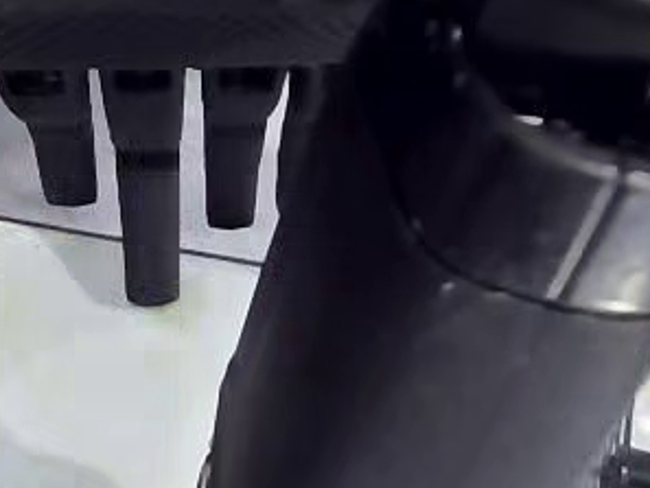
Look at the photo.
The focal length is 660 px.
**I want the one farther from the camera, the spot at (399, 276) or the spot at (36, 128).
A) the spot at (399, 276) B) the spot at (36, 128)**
B

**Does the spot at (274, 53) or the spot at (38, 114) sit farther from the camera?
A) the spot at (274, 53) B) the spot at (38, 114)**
B

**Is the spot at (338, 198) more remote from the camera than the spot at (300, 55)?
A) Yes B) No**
B

